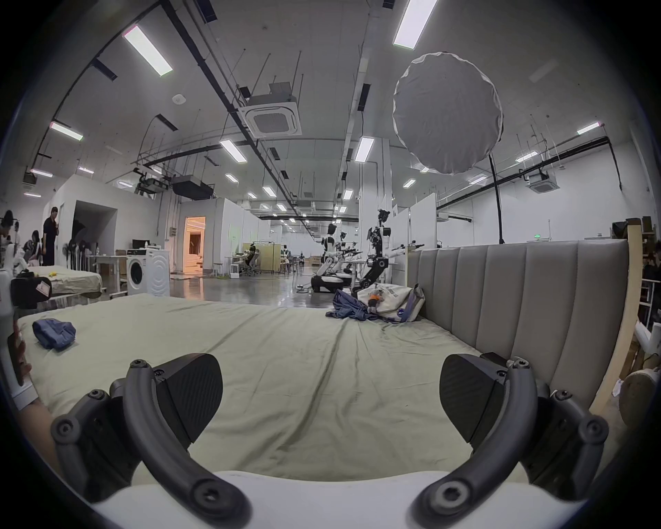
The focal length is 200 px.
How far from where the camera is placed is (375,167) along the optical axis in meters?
6.280

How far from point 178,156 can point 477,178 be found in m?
10.742

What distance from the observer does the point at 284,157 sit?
701.9 cm

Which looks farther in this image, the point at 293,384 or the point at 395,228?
the point at 395,228

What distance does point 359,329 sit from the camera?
0.789 m

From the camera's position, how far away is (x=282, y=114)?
2740 millimetres

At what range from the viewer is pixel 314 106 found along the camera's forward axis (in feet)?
14.976

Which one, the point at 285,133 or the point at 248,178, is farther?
the point at 248,178

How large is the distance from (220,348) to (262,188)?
27.810 feet

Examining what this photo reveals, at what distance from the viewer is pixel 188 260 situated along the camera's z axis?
21.617 ft

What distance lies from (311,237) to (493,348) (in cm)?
794.8

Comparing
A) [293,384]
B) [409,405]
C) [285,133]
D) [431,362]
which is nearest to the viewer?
[409,405]

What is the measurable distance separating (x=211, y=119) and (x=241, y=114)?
10.962ft

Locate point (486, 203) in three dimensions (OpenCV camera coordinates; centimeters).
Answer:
(657.9, -259.5, 625.7)

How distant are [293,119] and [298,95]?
2411 millimetres

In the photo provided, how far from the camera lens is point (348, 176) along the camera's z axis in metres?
7.282

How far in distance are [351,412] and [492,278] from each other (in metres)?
0.550

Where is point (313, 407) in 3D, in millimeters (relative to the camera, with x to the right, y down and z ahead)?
(-33, 282, 320)

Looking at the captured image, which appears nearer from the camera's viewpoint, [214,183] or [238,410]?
[238,410]

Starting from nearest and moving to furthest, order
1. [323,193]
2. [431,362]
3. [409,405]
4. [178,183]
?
1. [409,405]
2. [431,362]
3. [178,183]
4. [323,193]

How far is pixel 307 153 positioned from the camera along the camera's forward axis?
22.253 feet

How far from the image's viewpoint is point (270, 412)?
29.1cm

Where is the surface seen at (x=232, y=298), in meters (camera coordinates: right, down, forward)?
(-1.962, 0.681, 3.578)
